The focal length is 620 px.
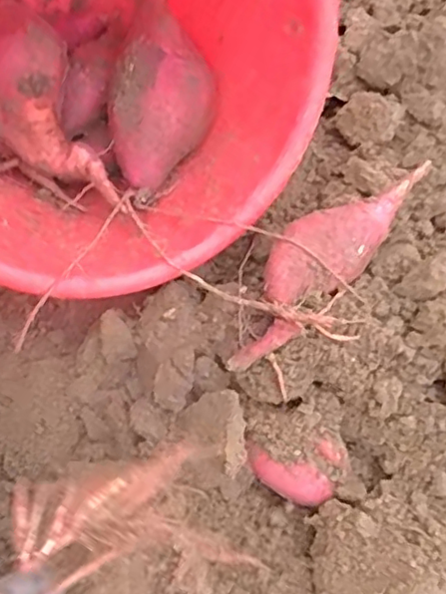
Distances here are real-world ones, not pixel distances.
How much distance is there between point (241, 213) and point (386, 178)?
0.467 ft

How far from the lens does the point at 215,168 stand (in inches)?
22.44

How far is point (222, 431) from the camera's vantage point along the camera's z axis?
471 mm

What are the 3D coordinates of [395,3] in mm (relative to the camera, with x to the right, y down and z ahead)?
(165, -288, 678)

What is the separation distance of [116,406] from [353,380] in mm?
194

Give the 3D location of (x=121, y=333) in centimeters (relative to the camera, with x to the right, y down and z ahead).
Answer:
(-9.0, 3.3, 52.8)

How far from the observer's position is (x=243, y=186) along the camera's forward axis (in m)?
0.534

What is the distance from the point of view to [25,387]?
0.516 m

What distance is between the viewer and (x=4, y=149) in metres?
0.593

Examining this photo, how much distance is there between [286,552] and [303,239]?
253 millimetres

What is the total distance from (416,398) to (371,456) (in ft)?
0.204

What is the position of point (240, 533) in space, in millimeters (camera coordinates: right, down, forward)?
(13, 198, 506)

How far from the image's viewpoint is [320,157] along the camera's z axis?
599mm

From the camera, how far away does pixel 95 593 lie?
41.1 centimetres

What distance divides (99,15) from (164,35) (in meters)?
0.143

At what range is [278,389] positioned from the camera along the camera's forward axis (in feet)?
1.621

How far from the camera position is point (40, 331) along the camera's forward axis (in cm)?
55.6
